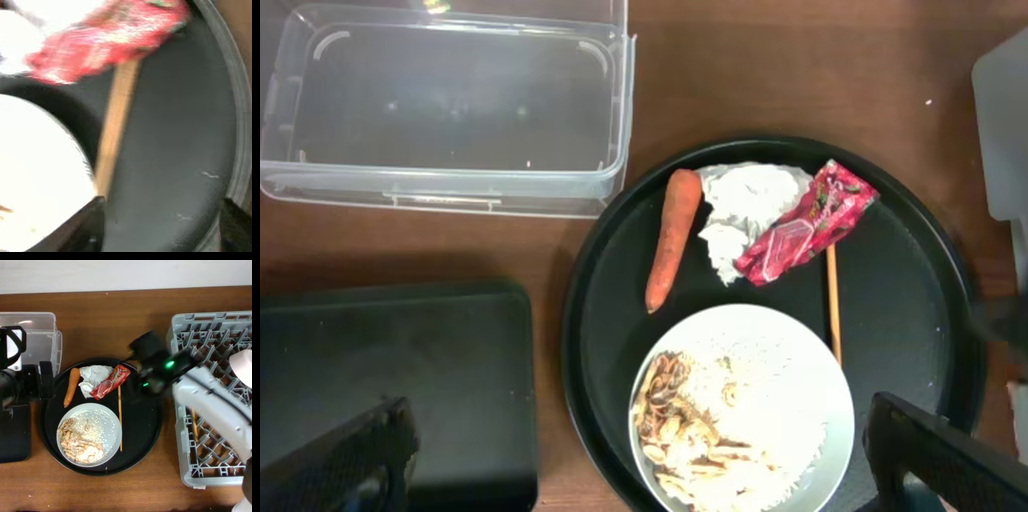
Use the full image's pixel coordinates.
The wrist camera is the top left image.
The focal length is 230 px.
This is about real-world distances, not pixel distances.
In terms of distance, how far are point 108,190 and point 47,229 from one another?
81 mm

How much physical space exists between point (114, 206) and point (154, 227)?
0.045m

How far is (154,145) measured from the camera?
0.211 m

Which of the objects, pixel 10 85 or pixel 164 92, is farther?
pixel 10 85

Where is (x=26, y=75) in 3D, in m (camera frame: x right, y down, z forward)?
(-0.095, -0.049, 0.236)

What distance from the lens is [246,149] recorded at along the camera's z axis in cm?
18.2

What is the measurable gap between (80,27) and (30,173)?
149mm

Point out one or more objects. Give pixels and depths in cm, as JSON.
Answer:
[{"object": "chopstick", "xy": [114, 120], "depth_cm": 21.7}, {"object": "wrapper", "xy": [104, 39], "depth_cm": 19.0}]

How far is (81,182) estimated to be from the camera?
22.9 cm

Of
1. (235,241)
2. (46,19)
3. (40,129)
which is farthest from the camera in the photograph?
(40,129)

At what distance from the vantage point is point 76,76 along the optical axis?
215 millimetres

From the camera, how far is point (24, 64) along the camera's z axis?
214mm

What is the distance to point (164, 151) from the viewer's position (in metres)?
0.209

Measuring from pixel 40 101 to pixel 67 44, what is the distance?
0.067 m

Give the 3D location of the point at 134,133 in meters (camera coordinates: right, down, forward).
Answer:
(0.009, 0.007, 0.214)

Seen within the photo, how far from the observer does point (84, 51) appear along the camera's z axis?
196 millimetres

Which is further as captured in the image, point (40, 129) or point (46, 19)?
point (40, 129)

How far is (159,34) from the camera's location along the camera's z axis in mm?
184
